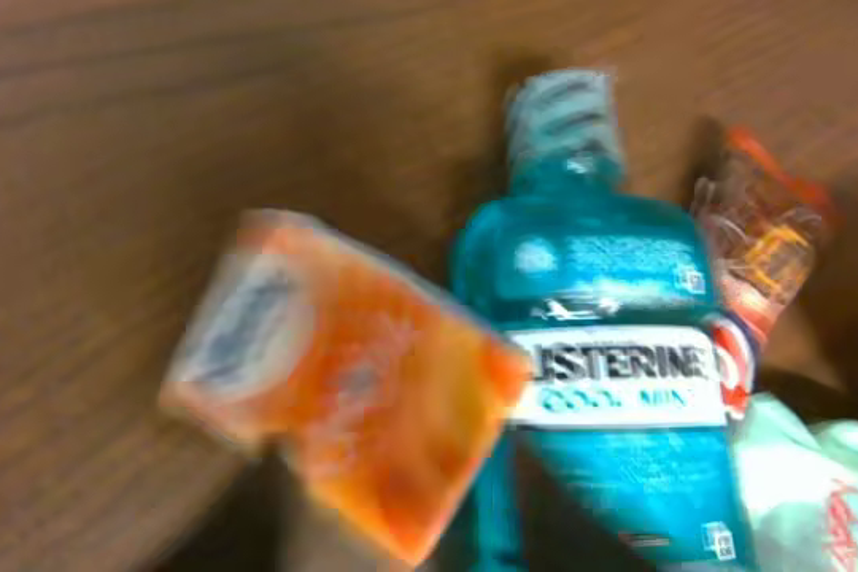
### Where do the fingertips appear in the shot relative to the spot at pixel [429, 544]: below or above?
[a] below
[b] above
b

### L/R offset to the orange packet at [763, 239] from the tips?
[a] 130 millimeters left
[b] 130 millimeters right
b

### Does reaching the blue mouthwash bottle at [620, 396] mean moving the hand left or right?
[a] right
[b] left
a

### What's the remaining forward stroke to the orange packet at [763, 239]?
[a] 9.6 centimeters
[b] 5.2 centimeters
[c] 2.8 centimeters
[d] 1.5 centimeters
a

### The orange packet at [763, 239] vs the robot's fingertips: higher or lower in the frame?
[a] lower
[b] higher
b

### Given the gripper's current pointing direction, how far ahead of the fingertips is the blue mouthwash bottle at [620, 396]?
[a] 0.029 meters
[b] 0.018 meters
a

